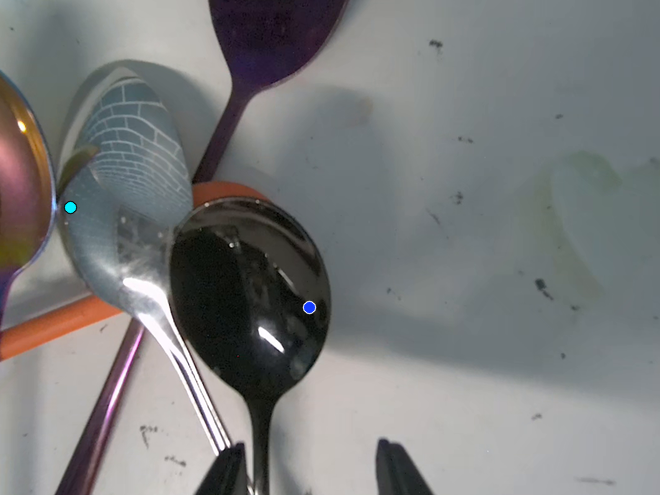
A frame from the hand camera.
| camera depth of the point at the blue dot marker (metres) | 0.10 |
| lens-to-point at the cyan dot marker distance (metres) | 0.11 |
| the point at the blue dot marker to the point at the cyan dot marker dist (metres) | 0.07 |
